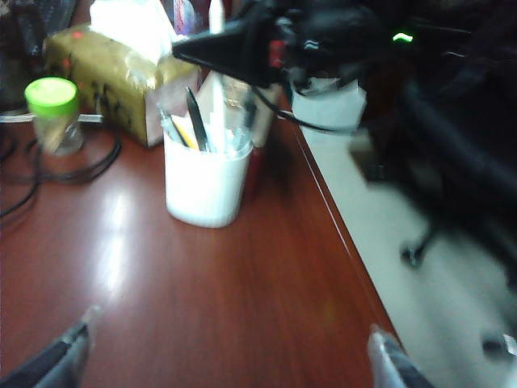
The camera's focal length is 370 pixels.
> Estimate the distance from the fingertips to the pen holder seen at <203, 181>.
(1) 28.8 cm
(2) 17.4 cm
(1) 28.8 cm
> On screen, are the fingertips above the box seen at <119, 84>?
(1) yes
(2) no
(2) no
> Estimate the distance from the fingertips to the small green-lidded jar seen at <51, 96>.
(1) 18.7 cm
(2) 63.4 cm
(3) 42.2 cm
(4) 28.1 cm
(3) 42.2 cm
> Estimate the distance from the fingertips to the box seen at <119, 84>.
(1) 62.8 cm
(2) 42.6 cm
(2) 42.6 cm
